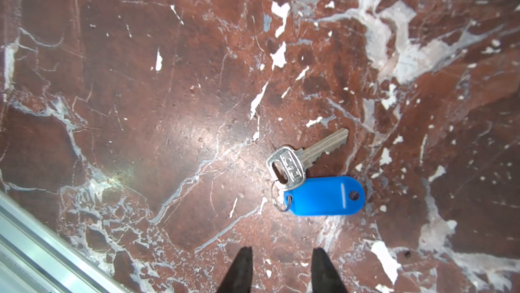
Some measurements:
Prompt: Facing the camera, which way do I nudge the aluminium rail at 45,256 so it gets nearer the keys at 307,152, my right or left?
Response: Left.

Prompt: Starting above the aluminium rail at 45,256, does the gripper need to move left in the image to reach the keys at 307,152?
Response: No.

Prompt: Dragging both straight at the camera, does the aluminium rail at 45,256 reach it after the keys at 307,152?
Response: Yes.

Prompt: Consider two claims. First: the keys at 307,152 is farther from the lens than the aluminium rail at 45,256. Second: the aluminium rail at 45,256 is farther from the lens than the keys at 307,152. Which one is correct, the second claim or the first claim?
Response: The second claim.

